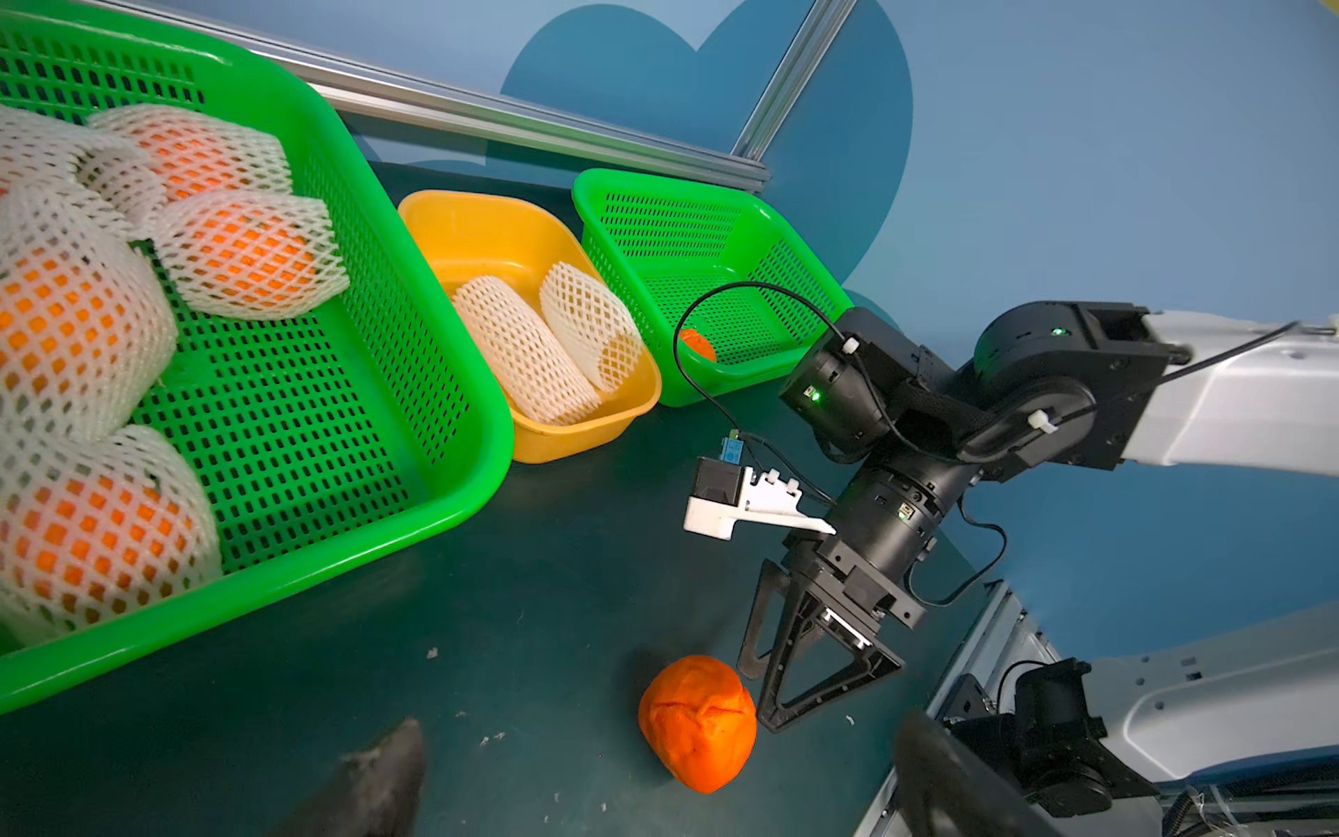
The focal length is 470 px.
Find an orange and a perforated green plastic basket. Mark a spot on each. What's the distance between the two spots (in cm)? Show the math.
Orange: at (694, 716), depth ≈ 28.5 cm
Perforated green plastic basket: at (337, 420), depth ≈ 31.8 cm
Gap across the image ≈ 29.4 cm
Depth gap = 31.8 − 28.5 = 3.3 cm
Straight-line distance = √(gap across the image² + depth gap²) = √(29.4² + 3.3²) = 29.6 cm
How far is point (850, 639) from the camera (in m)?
0.248
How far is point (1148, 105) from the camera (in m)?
0.451
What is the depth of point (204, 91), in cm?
32.1
